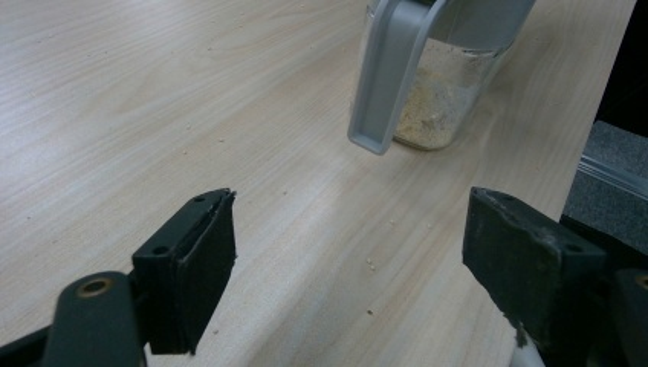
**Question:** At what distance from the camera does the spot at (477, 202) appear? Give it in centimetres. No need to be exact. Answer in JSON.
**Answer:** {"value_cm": 9}

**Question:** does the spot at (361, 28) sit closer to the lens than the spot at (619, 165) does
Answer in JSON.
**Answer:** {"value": true}

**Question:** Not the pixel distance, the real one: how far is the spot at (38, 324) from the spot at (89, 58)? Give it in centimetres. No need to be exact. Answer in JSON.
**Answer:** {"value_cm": 18}

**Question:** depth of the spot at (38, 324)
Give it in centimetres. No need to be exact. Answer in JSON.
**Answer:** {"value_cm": 12}

